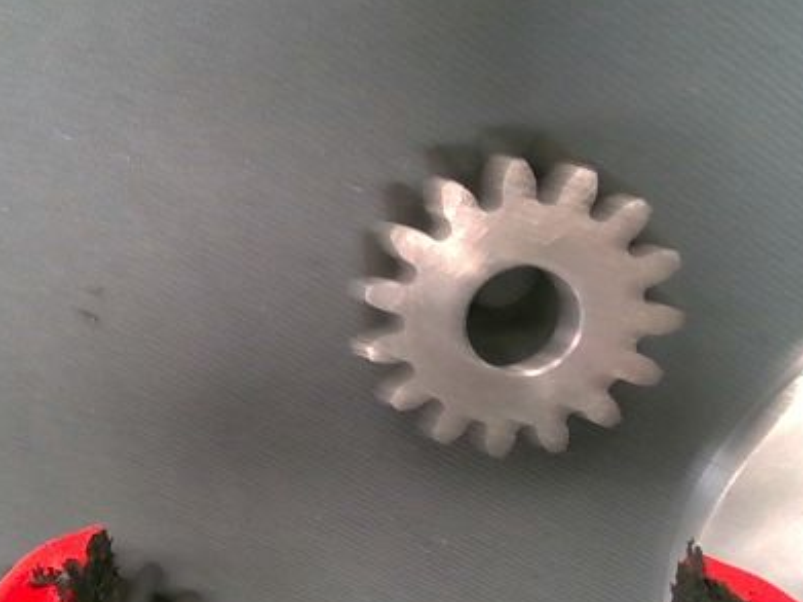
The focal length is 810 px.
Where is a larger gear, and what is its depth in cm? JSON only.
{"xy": [547, 231], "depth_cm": 10.4}
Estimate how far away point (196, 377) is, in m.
0.14
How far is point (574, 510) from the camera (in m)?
0.15
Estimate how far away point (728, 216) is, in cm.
12.6
